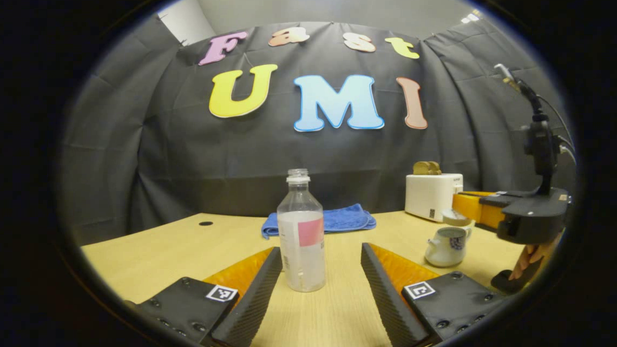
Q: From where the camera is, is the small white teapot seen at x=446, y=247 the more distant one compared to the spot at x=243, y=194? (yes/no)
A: no
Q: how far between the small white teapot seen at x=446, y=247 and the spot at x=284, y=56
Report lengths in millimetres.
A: 1009 millimetres
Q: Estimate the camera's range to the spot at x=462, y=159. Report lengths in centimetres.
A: 63.2 centimetres
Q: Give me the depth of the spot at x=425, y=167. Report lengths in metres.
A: 0.501 metres
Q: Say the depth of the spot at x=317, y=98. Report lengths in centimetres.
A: 65.2 centimetres
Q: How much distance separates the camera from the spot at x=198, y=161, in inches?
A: 26.6 inches
